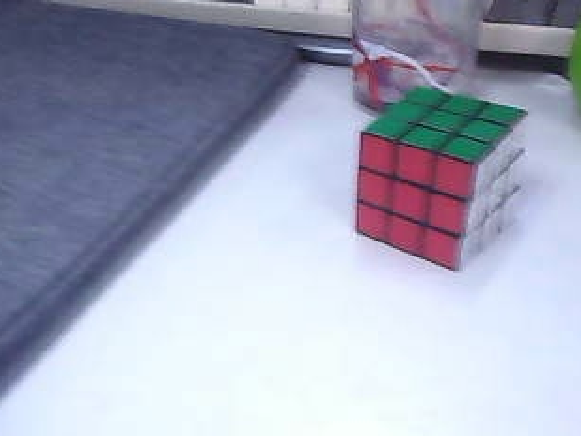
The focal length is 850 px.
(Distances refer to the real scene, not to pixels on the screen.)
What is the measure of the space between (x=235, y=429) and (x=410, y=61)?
26.4 cm

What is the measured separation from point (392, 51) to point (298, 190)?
105mm

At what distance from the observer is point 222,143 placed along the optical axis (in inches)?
19.00

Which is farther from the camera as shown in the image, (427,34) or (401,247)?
(427,34)

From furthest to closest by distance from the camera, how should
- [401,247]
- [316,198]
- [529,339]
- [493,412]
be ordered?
[316,198] > [401,247] > [529,339] > [493,412]

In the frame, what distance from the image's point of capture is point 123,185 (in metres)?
0.425

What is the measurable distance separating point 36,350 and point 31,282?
0.029 metres

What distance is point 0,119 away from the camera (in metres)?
0.491

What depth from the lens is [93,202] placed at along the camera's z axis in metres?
0.412

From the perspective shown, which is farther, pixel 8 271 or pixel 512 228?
pixel 512 228

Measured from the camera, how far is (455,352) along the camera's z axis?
346 mm

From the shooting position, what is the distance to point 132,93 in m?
0.513

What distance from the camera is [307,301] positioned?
0.375 m

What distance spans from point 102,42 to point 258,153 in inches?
6.46

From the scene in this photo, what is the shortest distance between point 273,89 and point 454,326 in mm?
232

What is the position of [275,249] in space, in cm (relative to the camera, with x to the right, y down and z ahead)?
(-0.7, 1.5, 40.9)

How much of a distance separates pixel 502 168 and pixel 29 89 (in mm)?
292

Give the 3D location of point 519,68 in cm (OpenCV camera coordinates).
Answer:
(14.8, -9.6, 57.3)

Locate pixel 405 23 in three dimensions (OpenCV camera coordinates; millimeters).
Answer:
(63, -108, 488)

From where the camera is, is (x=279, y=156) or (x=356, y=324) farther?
(x=279, y=156)

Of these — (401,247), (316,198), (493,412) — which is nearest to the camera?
(493,412)

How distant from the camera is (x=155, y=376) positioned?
336 millimetres

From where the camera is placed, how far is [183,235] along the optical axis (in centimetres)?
42.1
